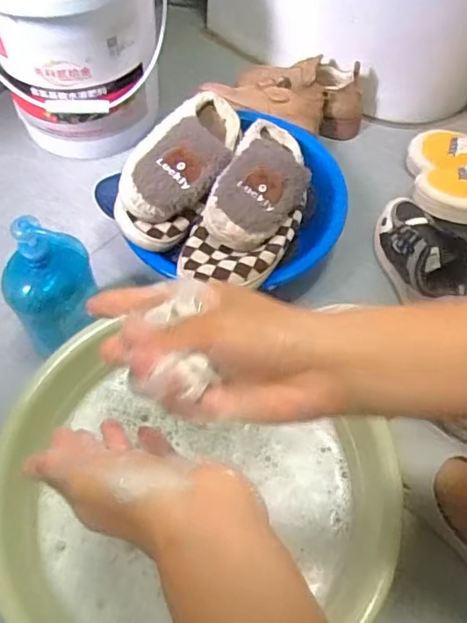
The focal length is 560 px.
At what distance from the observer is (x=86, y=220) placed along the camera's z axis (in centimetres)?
91.8

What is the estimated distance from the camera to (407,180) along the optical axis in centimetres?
96.4

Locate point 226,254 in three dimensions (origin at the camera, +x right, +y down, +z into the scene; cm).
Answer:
(-0.9, -7.6, 73.8)

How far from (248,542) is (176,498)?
36mm

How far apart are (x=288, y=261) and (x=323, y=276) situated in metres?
0.14

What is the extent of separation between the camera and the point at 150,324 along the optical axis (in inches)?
12.28

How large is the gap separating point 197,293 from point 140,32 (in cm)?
67.8

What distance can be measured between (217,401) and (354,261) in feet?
2.13

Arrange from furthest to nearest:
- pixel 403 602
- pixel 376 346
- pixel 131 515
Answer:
pixel 403 602
pixel 376 346
pixel 131 515

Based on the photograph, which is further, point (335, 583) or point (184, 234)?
point (184, 234)

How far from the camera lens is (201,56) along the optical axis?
46.23 inches

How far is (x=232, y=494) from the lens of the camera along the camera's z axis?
26.3 centimetres

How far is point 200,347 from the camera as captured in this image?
0.980 ft

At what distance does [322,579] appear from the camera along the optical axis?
23.31 inches

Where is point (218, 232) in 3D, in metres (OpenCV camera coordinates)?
(-0.020, -0.103, 0.725)

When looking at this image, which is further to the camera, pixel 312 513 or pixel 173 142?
pixel 173 142

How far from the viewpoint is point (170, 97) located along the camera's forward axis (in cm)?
113.7

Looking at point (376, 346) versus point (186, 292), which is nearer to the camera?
point (376, 346)

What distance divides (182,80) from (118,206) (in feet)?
1.90

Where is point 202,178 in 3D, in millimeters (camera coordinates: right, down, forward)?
(-42, -182, 751)

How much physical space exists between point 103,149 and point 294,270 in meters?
0.45

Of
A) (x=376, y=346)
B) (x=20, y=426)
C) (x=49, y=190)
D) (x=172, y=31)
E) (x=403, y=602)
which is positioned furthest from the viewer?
(x=172, y=31)

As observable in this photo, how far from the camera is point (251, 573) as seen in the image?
238 mm
